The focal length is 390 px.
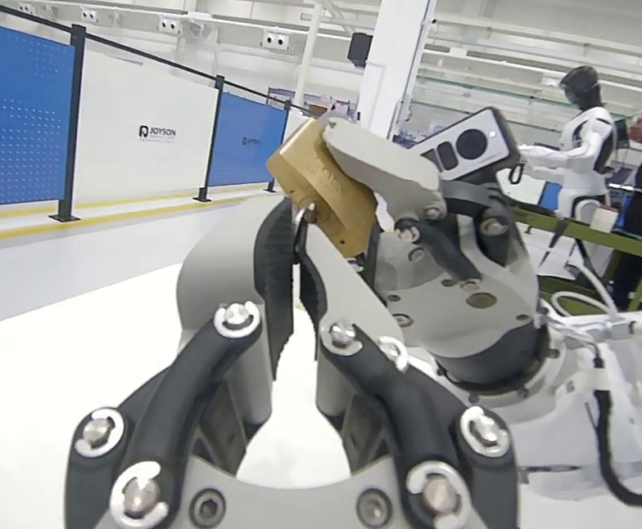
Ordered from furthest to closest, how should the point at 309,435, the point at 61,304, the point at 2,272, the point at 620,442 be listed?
the point at 2,272 → the point at 61,304 → the point at 309,435 → the point at 620,442

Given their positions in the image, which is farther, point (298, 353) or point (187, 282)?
point (298, 353)

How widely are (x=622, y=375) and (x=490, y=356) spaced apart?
2.66 inches

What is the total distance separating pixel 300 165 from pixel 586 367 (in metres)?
0.18

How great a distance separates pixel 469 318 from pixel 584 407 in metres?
0.09

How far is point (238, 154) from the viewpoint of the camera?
4032mm

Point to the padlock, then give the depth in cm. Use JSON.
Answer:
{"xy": [322, 181], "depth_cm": 13.3}

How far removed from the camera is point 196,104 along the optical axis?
319.0cm

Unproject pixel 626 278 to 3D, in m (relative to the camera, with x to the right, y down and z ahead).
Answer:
(1.392, 0.065, 1.790)

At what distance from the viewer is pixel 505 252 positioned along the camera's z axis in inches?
6.18

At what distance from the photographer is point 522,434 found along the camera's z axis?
0.22 m

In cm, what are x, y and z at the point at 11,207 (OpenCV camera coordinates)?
(-174.2, -31.6, 206.6)

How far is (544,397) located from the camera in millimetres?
207

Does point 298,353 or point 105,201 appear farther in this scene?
point 105,201

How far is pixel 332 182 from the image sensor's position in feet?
0.45

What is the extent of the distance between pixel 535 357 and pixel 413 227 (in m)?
0.11

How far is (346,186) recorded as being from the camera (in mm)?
141

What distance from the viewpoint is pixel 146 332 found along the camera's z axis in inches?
20.32

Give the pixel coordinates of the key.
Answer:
[302, 217]
